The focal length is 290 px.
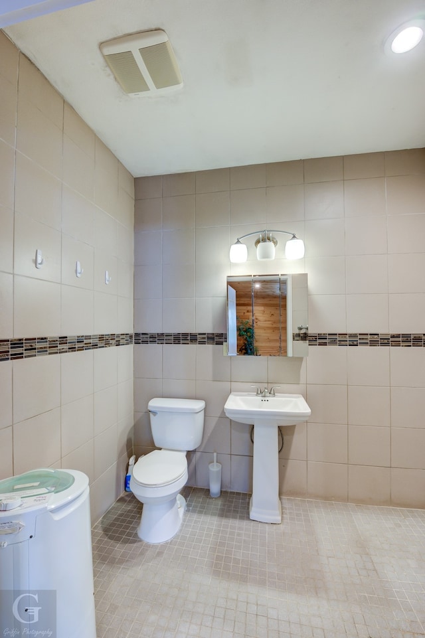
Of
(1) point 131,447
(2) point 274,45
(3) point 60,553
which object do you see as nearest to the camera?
(3) point 60,553

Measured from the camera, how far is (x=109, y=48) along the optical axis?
129 centimetres

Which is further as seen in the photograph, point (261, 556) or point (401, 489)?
point (401, 489)

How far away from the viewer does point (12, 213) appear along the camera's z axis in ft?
4.18

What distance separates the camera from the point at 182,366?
2318mm

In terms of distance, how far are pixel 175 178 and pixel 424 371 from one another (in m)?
2.36

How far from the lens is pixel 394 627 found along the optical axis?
1.24 m

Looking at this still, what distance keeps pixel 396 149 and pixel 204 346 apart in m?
1.99

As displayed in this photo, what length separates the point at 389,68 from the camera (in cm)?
141

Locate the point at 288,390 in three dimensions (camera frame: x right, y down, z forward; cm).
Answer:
(57, 53, 215)

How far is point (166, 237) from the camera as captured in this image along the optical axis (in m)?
2.36

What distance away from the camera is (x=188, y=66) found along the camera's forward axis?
140 centimetres

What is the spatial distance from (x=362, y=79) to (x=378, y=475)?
7.97 ft

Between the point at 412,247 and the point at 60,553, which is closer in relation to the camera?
the point at 60,553

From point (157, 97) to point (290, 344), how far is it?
173 centimetres

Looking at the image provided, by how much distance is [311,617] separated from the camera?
1280 millimetres

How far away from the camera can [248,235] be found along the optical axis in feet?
7.09

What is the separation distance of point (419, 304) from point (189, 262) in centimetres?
169

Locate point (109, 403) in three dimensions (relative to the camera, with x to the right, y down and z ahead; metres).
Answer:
(-0.72, 0.59, 2.03)

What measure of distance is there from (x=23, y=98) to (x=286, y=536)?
2723mm

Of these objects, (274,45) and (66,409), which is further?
(66,409)

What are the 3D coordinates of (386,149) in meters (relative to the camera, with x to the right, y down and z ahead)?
(1.24, -1.21, 2.06)

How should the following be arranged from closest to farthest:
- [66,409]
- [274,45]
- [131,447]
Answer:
[274,45]
[66,409]
[131,447]
